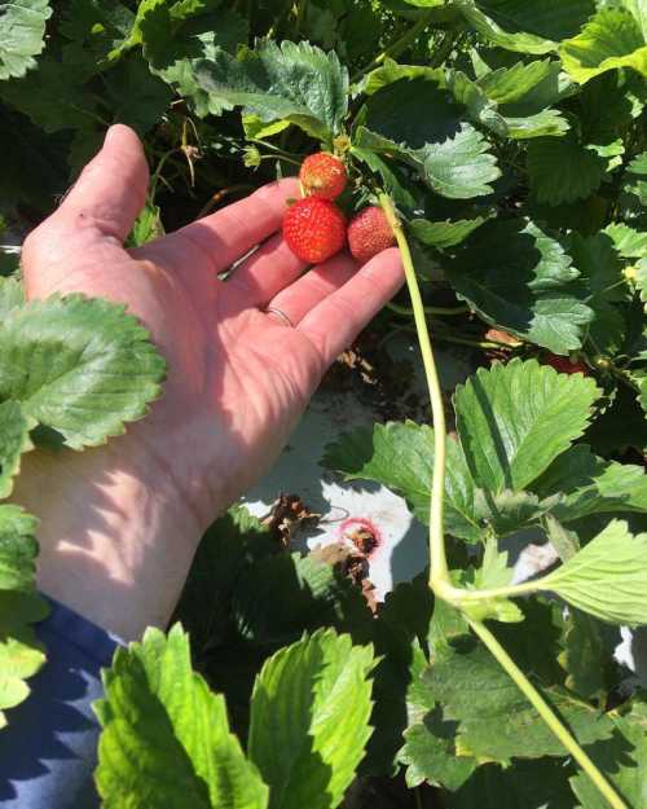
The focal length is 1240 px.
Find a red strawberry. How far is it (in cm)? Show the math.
Position in the image: (315, 229)
Endpoints: (306, 197), (324, 260)
Span in pixels = sqrt((324 - 306)**2 + (260 - 197)**2) = 66 px
Physical span ~ 3.2 cm
Depth = focal length * physical span / span in pixels = 1240 * 3.2 / 66 = 60.1 cm
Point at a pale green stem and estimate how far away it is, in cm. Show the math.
Position in the image: (438, 404)
Endpoints: (387, 194), (445, 583)
Span in pixels = sqrt((445 - 387)**2 + (583 - 194)**2) = 393 px
Physical span ~ 15.3 cm
Depth = focal length * physical span / span in pixels = 1240 * 15.3 / 393 = 48.3 cm
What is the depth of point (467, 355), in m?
0.722
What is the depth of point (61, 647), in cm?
44.3
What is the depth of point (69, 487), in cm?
47.7
